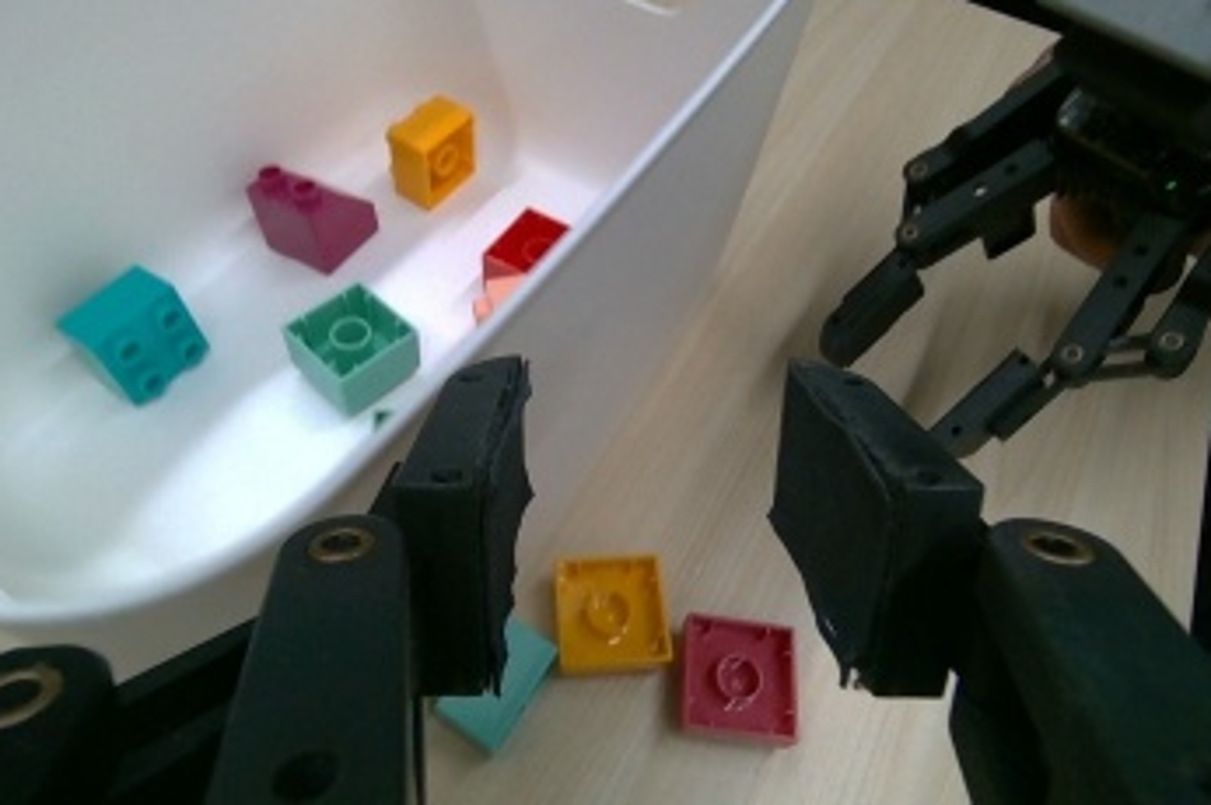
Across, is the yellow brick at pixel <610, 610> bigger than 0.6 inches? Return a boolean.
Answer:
true
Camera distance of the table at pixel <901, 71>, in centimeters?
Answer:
Maybe 41.9 centimeters.
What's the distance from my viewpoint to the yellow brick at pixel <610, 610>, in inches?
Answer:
The yellow brick at pixel <610, 610> sits about 8.9 inches away.
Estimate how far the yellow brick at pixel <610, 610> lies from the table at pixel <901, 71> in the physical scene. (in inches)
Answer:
The distance is about 13.8 inches.
